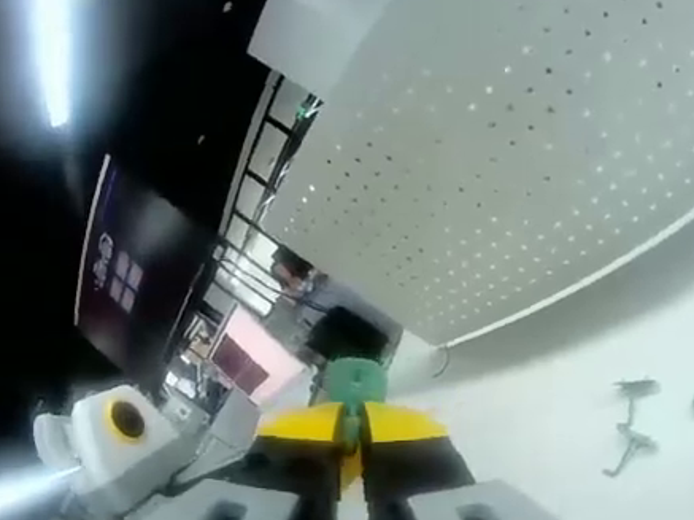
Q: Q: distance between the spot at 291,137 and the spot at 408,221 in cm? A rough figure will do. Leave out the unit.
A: 405
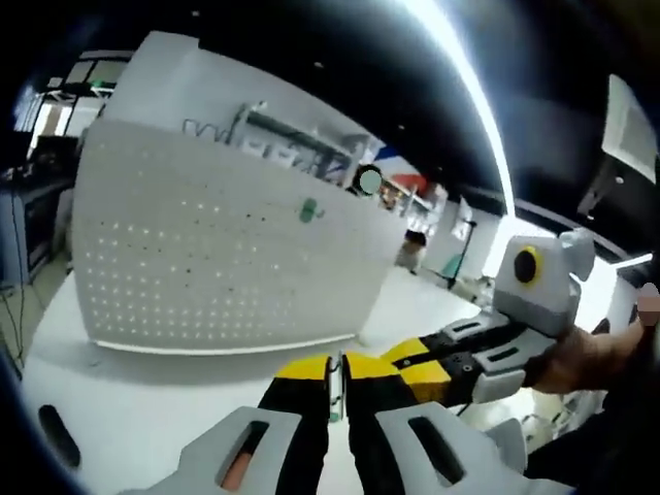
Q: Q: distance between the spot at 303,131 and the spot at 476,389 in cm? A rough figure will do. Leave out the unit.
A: 255
